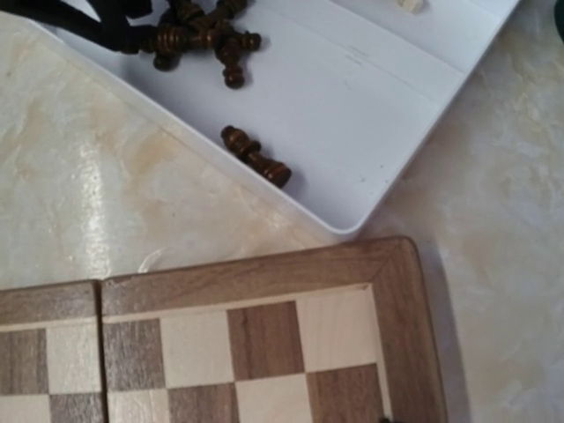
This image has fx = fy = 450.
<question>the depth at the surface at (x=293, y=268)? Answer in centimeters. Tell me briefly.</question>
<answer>From the viewpoint of this photo, the surface at (x=293, y=268) is 19.3 cm away.</answer>
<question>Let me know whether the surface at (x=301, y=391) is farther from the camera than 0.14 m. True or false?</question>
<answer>true</answer>
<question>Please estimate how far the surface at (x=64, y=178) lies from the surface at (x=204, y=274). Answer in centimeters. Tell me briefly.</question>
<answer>The distance from the surface at (x=64, y=178) to the surface at (x=204, y=274) is 11.4 cm.</answer>
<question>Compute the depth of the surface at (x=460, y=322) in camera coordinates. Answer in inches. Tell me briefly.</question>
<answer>Relative to the camera, the surface at (x=460, y=322) sits at a depth of 8.0 in.</answer>
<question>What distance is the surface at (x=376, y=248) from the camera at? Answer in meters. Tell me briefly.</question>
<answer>Measured from the camera, the surface at (x=376, y=248) is 0.192 m away.</answer>
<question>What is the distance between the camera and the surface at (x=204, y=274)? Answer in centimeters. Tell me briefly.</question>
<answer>The distance between the lens and the surface at (x=204, y=274) is 19.5 cm.</answer>
